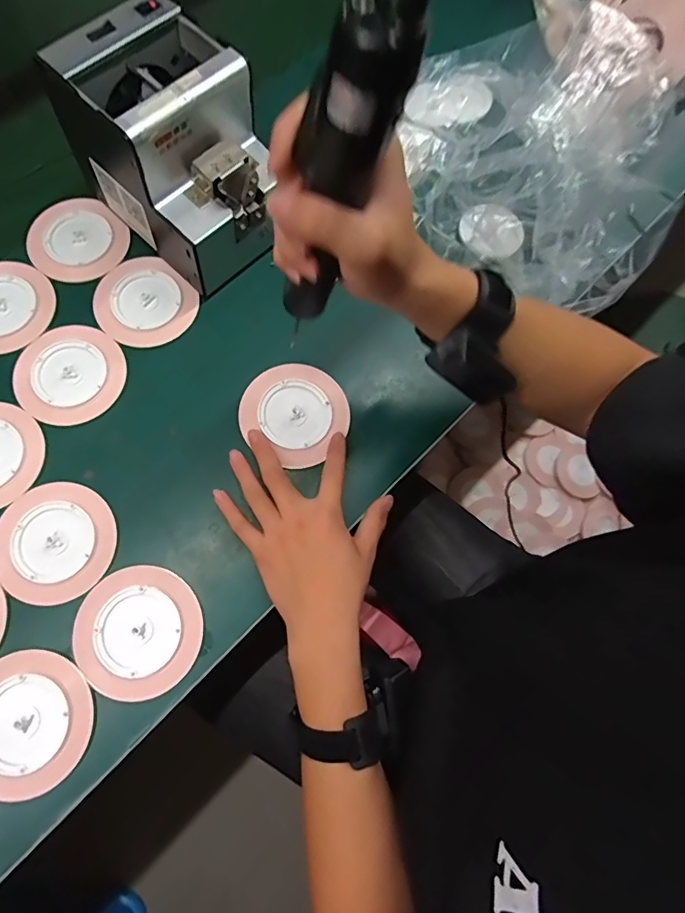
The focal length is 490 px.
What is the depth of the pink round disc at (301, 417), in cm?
46.1
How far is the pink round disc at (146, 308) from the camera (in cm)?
48.7
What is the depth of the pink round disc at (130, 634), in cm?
40.0
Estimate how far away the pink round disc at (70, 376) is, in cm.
46.3
